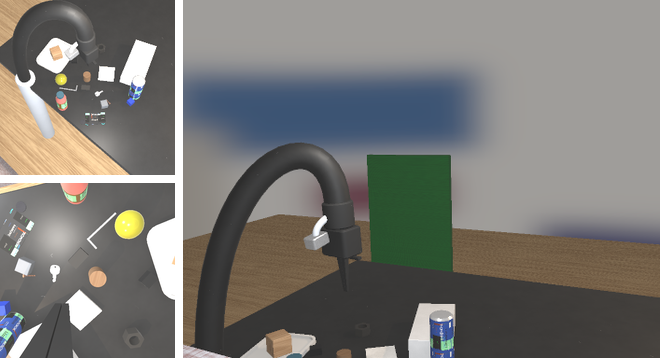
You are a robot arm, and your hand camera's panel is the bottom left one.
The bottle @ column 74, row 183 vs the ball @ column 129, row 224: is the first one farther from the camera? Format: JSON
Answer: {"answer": false}
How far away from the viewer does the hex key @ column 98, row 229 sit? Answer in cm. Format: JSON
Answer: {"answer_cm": 30.1}
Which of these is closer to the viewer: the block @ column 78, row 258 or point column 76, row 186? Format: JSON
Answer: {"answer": "point column 76, row 186"}
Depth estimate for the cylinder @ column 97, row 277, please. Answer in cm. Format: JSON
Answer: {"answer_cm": 28.7}
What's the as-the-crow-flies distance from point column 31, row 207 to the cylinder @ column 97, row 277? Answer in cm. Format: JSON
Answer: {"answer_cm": 19.5}
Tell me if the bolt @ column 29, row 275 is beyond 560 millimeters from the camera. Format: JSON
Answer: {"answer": false}
